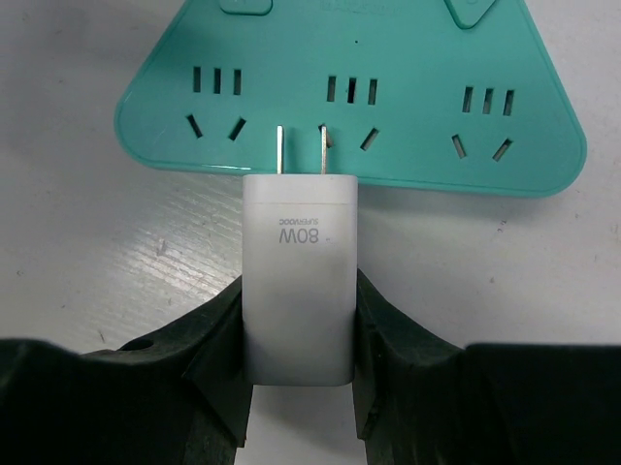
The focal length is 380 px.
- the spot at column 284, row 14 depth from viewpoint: 11 centimetres.
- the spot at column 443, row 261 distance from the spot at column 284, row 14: 10 centimetres.
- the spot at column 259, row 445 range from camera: 15 centimetres.
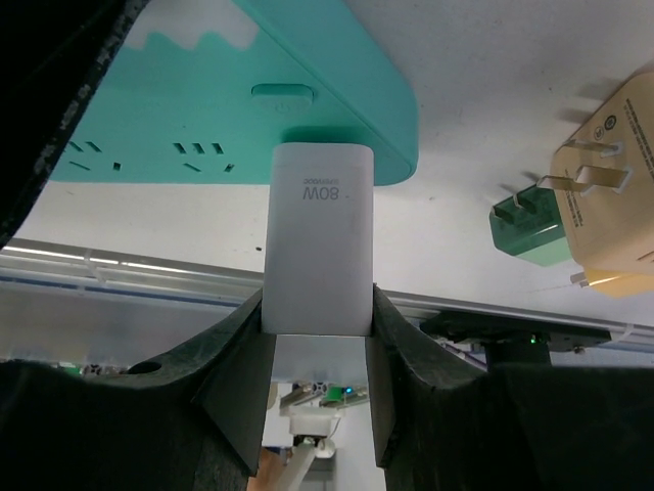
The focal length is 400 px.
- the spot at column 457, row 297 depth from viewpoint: 35 centimetres.
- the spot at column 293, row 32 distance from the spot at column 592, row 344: 47 centimetres.
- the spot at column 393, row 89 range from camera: 13 centimetres.
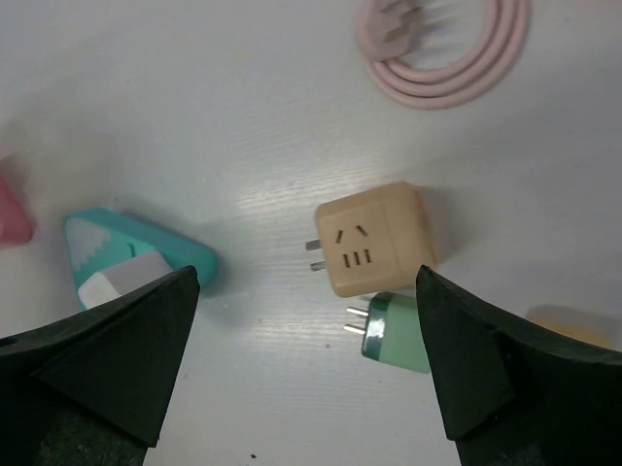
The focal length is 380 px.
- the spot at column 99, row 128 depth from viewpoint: 37 centimetres.
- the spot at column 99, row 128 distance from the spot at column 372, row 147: 28 centimetres.
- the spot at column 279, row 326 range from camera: 30 centimetres.
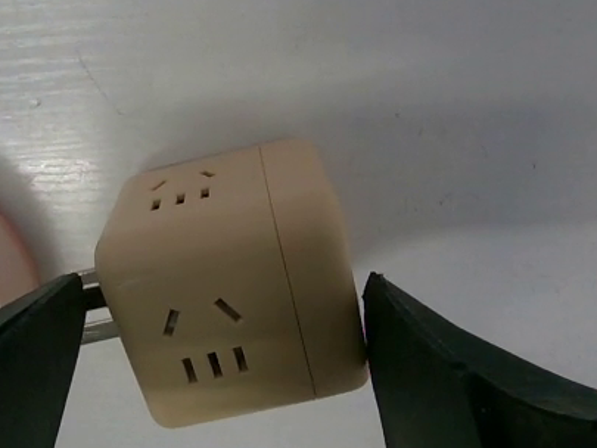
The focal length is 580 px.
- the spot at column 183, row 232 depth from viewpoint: 13 centimetres.
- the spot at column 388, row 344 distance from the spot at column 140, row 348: 6 centimetres.
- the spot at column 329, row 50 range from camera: 17 centimetres.
